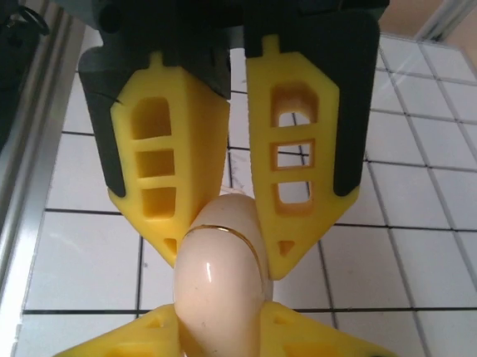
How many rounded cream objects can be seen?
Just one.
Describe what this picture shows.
Yellow gripper fingers on dark mounts are around a shiny, rounded cream object with a thin gold line, above a white tiled surface with dark grid lines.
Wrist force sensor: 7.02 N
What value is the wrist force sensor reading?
7.02 N
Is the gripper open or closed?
The gripper looks closed around an object.
What is the Euclidean distance from the gripper fingertips to the cream charging case seen at 218,286?
21mm.
